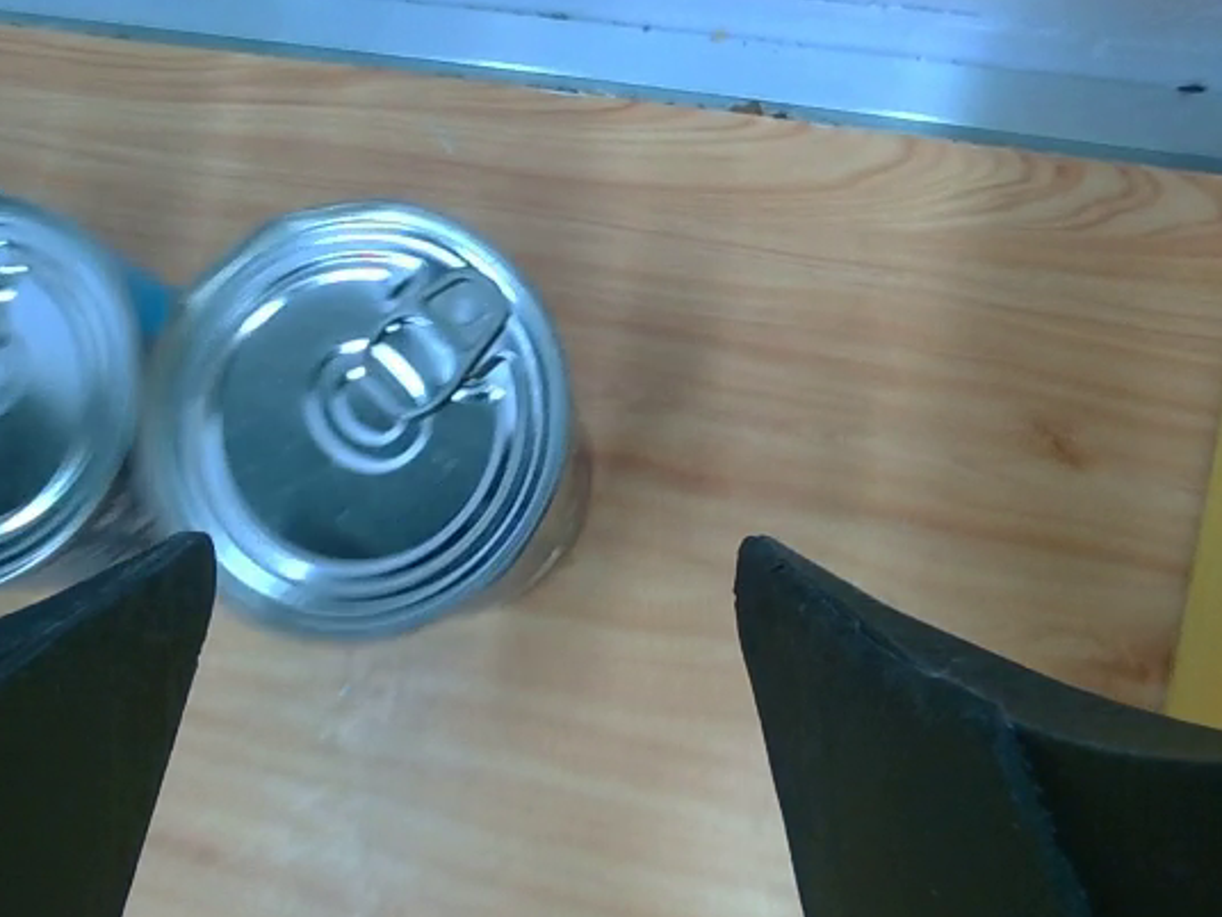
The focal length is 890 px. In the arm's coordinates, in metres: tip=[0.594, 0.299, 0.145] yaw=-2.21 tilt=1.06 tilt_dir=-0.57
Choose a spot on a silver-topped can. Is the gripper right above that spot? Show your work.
Silver-topped can: pixel (361, 420)
Spot straight below the gripper: (482, 564)
Error right in the picture ≈ -0.024 m
Error up in the picture ≈ 0.027 m
Picture right, in the arm's axes = (cos(yaw), sin(yaw)) = (cos(-2.21), sin(-2.21)) = (-0.597, -0.803)
Picture up, in the arm's axes = (-sin(yaw), cos(yaw)) = (0.803, -0.597)
Move = error right × picture right + error up × picture up = -0.024 × (-0.597, -0.803) + 0.027 × (0.803, -0.597) = (0.036, 0.003) m
Goal = tip + move = (0.594, 0.299) + (0.036, 0.003) = (0.630, 0.302) m
Length of the move = √(0.036² + 0.003²) = 0.036 m
Lined up (within 0.02 m)? 0.036 ≥ 0.02, so no
